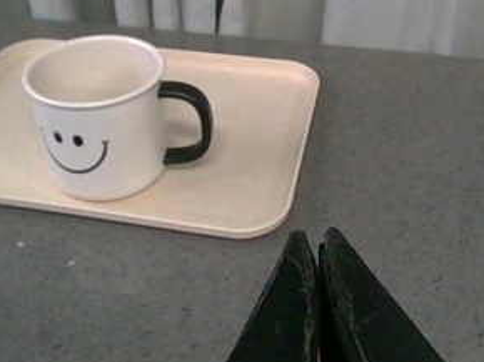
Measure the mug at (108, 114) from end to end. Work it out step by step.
Physical span ≈ 10.9 cm
Edge pixels: (40, 135), (197, 88)
Span in the image = √((197 − 40)² + (135 − 88)²) = 164 px
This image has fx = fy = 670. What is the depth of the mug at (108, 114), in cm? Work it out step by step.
Depth = focal length × physical span / span in the image = 670 × 10.9 / 164 = 44.5 cm
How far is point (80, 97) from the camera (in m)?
0.49
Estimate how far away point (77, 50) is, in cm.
48.9
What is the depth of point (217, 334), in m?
0.38
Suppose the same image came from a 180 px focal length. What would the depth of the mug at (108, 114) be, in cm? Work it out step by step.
Depth = focal length × physical span / span in the image = 180 × 10.9 / 164 = 12.0 cm
